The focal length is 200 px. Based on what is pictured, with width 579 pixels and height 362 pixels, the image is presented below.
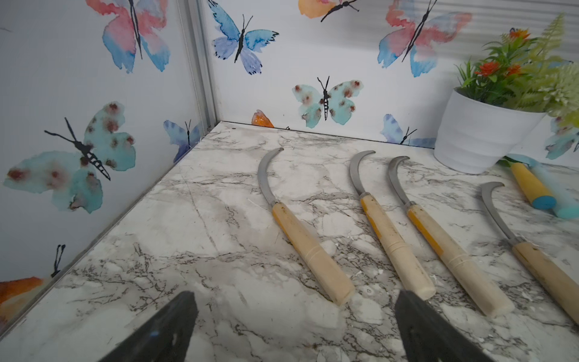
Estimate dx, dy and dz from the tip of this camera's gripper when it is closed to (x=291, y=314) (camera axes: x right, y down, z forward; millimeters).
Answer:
(-1, 57, 84)

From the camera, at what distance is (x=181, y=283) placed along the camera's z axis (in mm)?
194

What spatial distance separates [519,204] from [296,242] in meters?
0.352

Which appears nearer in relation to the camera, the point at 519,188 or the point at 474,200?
the point at 474,200

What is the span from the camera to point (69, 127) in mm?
244

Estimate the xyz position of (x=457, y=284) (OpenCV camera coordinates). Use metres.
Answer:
(0.170, 0.097, 0.209)

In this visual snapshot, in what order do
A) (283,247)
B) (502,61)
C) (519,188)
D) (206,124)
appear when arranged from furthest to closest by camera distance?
(206,124)
(519,188)
(502,61)
(283,247)

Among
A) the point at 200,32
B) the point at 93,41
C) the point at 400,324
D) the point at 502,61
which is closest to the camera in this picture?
the point at 400,324

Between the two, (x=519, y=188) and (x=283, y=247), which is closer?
(x=283, y=247)

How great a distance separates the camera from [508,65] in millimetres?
295

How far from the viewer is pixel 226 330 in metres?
0.168

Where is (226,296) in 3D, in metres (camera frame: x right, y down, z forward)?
(-0.061, 0.097, 0.188)

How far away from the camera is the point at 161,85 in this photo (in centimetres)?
36.6

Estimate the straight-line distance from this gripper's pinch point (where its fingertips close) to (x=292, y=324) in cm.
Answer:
10.0

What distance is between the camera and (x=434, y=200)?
0.303 metres

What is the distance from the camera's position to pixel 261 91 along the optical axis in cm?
45.9

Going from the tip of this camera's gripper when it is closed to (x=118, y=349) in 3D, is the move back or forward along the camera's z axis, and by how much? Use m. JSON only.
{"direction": "back", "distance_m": 0.032}

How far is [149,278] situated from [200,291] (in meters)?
0.054

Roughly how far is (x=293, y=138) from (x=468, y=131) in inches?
11.60

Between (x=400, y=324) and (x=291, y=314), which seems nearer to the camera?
(x=400, y=324)

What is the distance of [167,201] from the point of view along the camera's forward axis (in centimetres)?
27.1

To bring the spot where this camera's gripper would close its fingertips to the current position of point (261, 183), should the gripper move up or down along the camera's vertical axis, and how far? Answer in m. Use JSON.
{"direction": "up", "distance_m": 0.052}

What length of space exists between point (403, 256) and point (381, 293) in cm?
4.1

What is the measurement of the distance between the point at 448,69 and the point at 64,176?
620mm

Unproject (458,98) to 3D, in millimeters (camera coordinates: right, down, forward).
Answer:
(264, -129, 324)

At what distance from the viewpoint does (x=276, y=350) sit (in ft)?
0.526

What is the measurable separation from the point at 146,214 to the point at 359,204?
0.915ft
